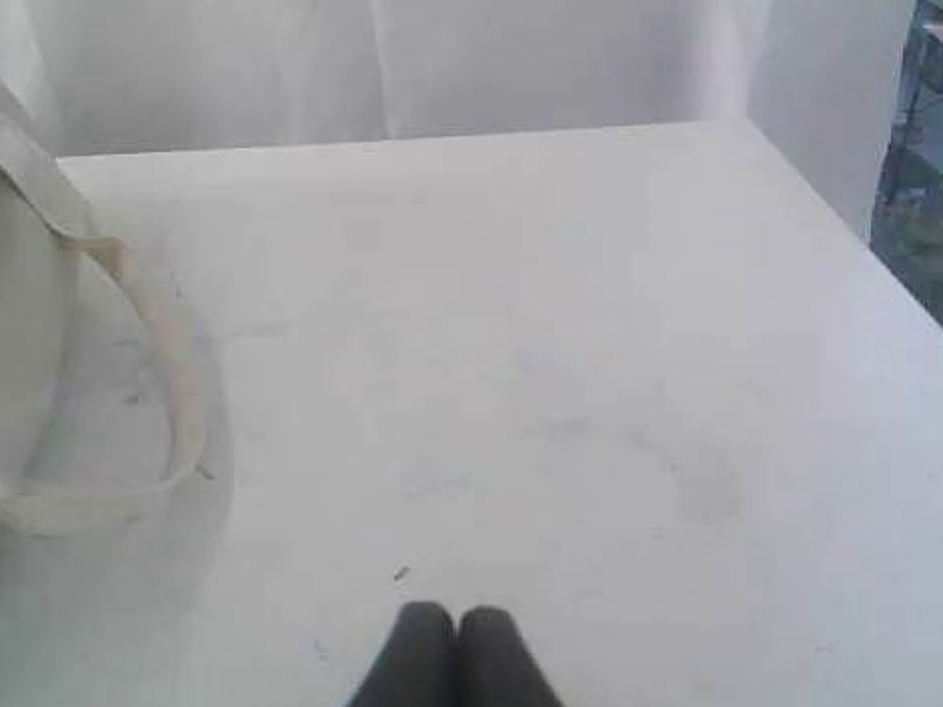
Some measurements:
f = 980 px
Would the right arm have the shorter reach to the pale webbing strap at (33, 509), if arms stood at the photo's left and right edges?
no

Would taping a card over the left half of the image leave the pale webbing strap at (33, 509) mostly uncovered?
no

